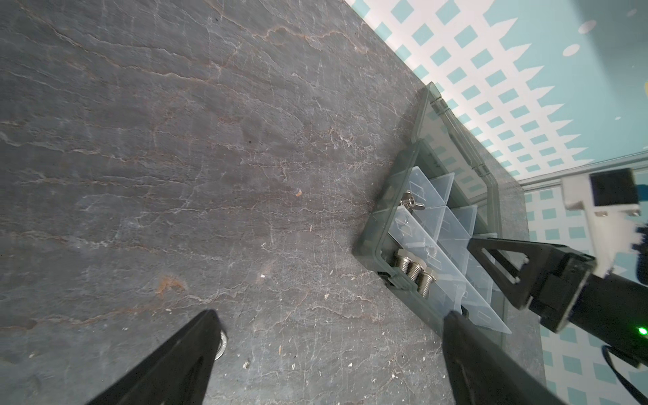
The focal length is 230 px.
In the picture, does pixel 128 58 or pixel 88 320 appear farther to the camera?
pixel 128 58

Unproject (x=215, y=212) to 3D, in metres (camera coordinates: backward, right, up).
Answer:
(-0.207, -0.104, -0.014)

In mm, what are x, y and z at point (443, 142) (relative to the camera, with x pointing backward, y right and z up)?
(-468, 238, 103)

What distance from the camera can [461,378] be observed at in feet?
0.26

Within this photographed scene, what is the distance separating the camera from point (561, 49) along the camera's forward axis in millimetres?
411

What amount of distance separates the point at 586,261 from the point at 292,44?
0.38 metres

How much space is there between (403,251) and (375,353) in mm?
122

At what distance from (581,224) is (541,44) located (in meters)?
0.49

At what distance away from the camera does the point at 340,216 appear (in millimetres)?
286

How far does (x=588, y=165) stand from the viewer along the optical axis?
2.036ft

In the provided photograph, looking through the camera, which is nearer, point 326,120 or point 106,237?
point 106,237

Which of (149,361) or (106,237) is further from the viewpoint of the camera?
(106,237)

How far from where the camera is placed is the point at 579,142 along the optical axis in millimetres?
572

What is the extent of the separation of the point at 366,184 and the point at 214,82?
0.22 m

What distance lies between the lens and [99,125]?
0.17 meters

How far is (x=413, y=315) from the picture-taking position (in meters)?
0.32

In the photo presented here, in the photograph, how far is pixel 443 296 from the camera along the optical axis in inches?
12.50

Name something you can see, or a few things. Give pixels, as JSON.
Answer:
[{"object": "silver nut", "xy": [223, 345]}]
